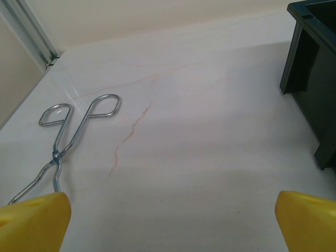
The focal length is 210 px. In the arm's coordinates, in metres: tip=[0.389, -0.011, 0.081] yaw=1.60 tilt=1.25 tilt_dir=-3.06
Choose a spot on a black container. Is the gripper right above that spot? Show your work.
Black container: pixel (315, 79)
Going straight down, the gripper lands at: (188, 246)
Offset right in the picture ≈ 0.118 m
Offset up in the picture ≈ 0.107 m
Picture right, in the arm's axes = (cos(yaw), sin(yaw)) = (cos(1.60), sin(1.60)) = (-0.029, 1.000)
Picture up, in the arm's axes = (-sin(yaw), cos(yaw)) = (-1.000, -0.029)
Move = offset right × picture right + offset up × picture up = 0.118 × (-0.029, 1.000) + 0.107 × (-1.000, -0.029) = (-0.110, 0.115) m
Target = tip + move = (0.389, -0.011) + (-0.110, 0.115) = (0.279, 0.104) m
Distance to move = √((-0.110)² + 0.115²) = 0.159 m
Lined up (within 0.02 m)? 0.159 ≥ 0.02, so no
